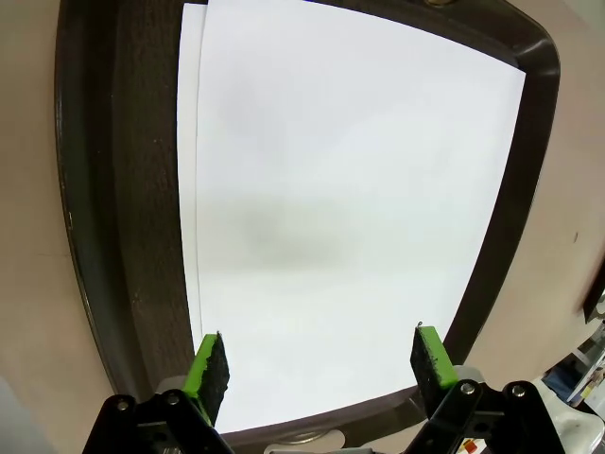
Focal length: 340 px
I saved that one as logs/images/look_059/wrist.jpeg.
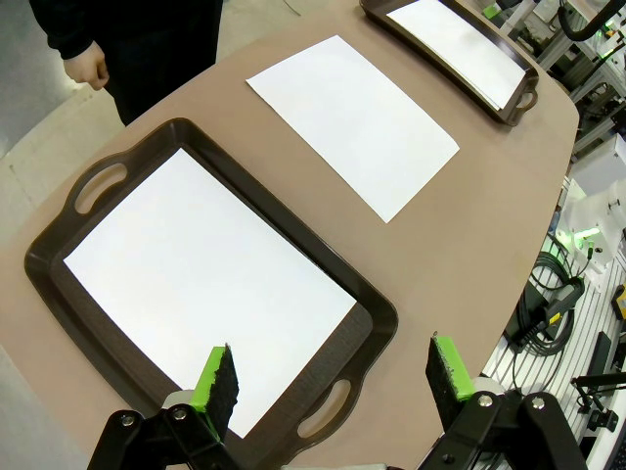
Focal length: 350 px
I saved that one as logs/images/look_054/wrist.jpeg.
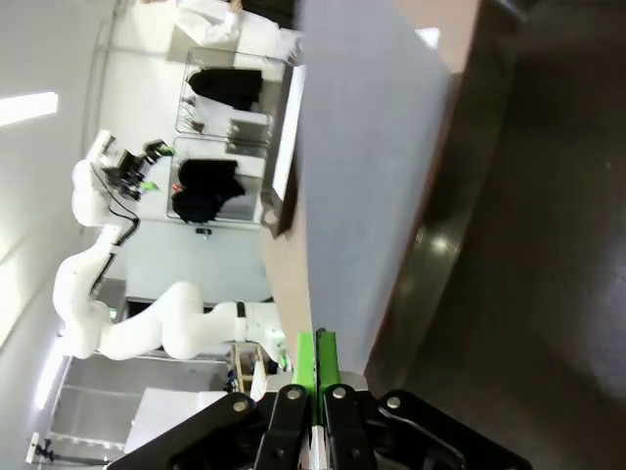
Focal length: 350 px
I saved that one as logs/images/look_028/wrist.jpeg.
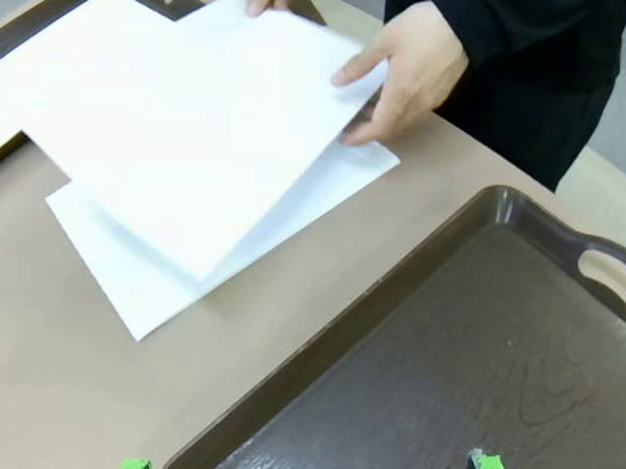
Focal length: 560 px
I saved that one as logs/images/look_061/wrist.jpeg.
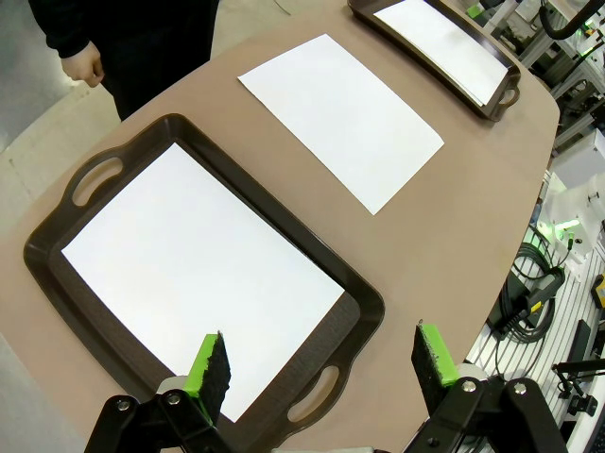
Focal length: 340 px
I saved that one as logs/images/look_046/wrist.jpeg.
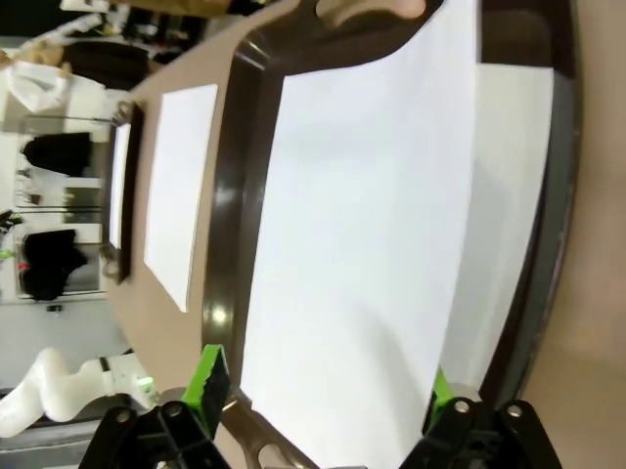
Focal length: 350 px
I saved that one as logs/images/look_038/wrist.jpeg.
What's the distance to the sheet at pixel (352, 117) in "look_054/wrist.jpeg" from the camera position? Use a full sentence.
Looking through the camera, the sheet at pixel (352, 117) in "look_054/wrist.jpeg" is about 515 mm away.
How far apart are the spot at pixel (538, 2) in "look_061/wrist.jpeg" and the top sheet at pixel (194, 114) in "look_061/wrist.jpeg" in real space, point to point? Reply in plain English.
Straight-line distance, the spot at pixel (538, 2) in "look_061/wrist.jpeg" to the top sheet at pixel (194, 114) in "look_061/wrist.jpeg": 319 mm.
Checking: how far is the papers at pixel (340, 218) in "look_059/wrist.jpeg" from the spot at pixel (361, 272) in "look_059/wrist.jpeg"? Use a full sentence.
Going straight from the papers at pixel (340, 218) in "look_059/wrist.jpeg" to the spot at pixel (361, 272) in "look_059/wrist.jpeg" covers 44 mm.
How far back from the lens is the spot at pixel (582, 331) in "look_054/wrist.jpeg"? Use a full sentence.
From where the picture was taken, the spot at pixel (582, 331) in "look_054/wrist.jpeg" is about 714 mm away.
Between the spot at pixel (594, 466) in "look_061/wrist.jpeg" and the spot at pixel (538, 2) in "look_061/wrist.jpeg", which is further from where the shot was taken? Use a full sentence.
When the spot at pixel (538, 2) in "look_061/wrist.jpeg" and the spot at pixel (594, 466) in "look_061/wrist.jpeg" are compared by camera distance, the farther is the spot at pixel (538, 2) in "look_061/wrist.jpeg".
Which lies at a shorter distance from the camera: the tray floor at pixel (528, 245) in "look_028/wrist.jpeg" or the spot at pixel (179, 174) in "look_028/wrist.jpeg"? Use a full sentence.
Comparing the tray floor at pixel (528, 245) in "look_028/wrist.jpeg" with the spot at pixel (179, 174) in "look_028/wrist.jpeg", the nearer to the camera is the tray floor at pixel (528, 245) in "look_028/wrist.jpeg".
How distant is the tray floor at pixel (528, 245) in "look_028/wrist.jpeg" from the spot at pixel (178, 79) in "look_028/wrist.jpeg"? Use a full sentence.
Taking depth into account, the spot at pixel (178, 79) in "look_028/wrist.jpeg" and the tray floor at pixel (528, 245) in "look_028/wrist.jpeg" are 4486 mm apart.
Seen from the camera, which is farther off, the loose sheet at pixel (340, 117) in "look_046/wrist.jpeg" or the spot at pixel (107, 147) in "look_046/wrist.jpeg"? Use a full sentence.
Comparing the loose sheet at pixel (340, 117) in "look_046/wrist.jpeg" with the spot at pixel (107, 147) in "look_046/wrist.jpeg", the object at greater depth is the loose sheet at pixel (340, 117) in "look_046/wrist.jpeg".
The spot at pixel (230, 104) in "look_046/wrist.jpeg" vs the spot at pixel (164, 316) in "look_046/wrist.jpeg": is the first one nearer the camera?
no
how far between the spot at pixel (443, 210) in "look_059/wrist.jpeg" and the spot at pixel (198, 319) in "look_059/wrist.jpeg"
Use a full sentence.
Measured point to point, the spot at pixel (443, 210) in "look_059/wrist.jpeg" and the spot at pixel (198, 319) in "look_059/wrist.jpeg" are 169 mm apart.
